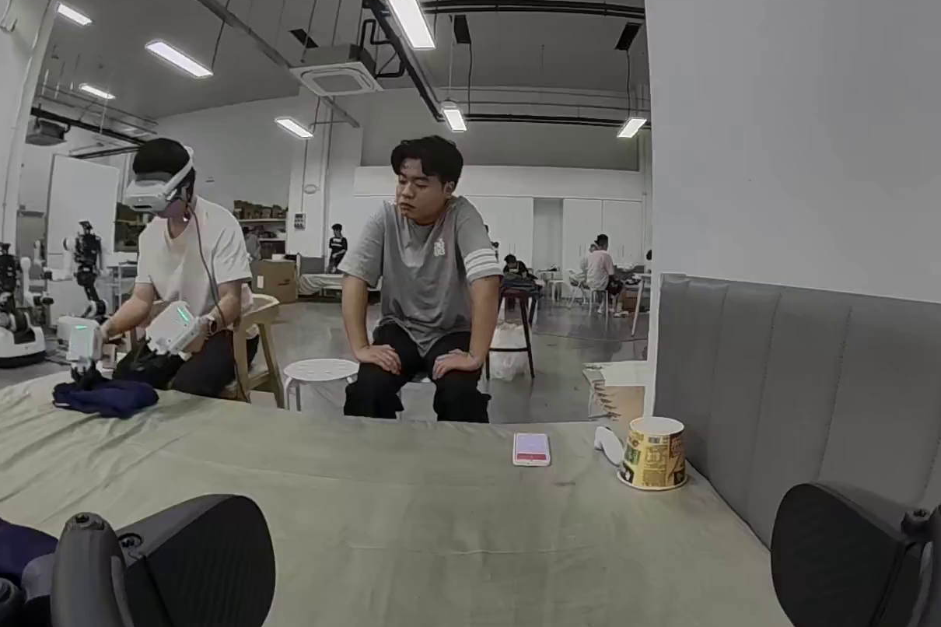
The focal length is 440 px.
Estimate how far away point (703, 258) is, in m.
1.046
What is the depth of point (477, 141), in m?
8.225
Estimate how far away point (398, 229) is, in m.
1.428
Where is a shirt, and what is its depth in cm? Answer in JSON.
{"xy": [418, 264], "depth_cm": 143.1}
